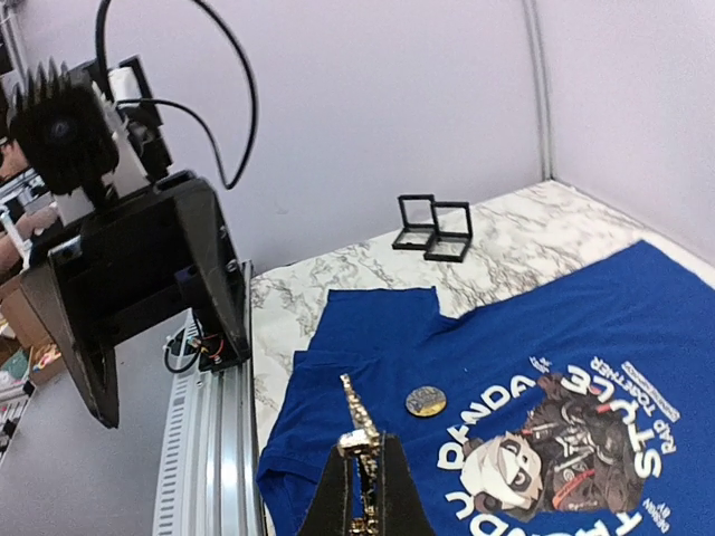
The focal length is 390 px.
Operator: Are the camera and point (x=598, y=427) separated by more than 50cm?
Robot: nope
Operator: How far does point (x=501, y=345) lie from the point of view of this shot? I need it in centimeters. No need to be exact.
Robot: Roughly 43cm.
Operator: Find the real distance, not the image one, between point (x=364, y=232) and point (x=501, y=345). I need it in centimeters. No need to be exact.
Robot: The distance is about 45cm.
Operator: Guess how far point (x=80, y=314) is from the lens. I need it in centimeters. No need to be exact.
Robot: 15cm from the camera.
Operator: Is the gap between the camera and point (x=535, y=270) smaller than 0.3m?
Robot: nope
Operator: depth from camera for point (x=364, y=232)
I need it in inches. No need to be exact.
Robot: Somewhere near 32in.
